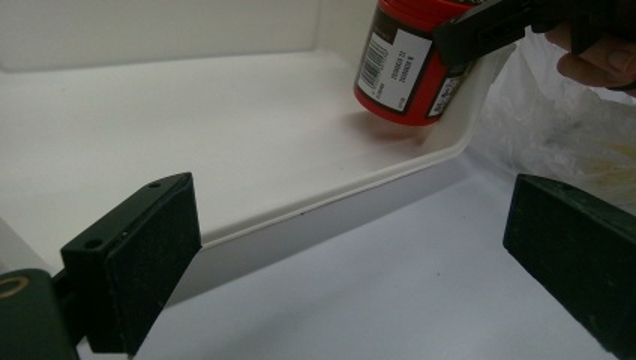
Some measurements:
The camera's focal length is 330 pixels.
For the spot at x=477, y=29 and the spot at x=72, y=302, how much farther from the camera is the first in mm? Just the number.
98
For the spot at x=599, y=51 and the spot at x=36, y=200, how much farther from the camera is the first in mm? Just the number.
24
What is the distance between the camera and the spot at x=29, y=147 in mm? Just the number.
170
